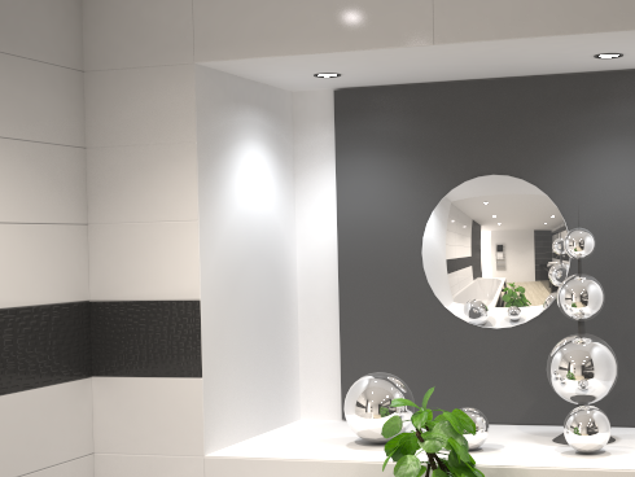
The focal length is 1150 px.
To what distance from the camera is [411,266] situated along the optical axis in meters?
4.71

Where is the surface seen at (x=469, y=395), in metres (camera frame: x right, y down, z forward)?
(0.62, 0.64, 4.61)

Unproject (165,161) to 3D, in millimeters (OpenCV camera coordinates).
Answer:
(-540, -276, 4211)

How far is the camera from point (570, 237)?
4.10 meters

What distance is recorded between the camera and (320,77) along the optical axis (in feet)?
14.8

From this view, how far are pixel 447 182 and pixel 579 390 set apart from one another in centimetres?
108

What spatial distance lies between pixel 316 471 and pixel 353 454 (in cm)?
15

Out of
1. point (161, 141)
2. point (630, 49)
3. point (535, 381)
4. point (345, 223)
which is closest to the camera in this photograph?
point (630, 49)

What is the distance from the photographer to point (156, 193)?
422cm

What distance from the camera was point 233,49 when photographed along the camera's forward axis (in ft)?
13.5

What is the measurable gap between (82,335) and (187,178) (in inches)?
27.3

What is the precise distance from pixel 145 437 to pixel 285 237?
1057 mm

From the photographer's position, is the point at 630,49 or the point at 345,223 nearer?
the point at 630,49

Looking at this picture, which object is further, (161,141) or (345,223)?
(345,223)

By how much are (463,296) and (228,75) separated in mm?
1261

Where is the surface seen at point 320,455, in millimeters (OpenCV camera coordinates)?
(13, 764, 4058)

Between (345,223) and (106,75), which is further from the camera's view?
(345,223)

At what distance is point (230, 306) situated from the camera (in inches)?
172

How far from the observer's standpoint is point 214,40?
4.13 meters

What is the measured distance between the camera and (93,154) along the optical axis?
14.2ft

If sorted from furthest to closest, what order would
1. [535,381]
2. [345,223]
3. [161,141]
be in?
[345,223], [535,381], [161,141]

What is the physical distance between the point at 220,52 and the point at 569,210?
147 centimetres

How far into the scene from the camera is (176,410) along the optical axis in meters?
4.20
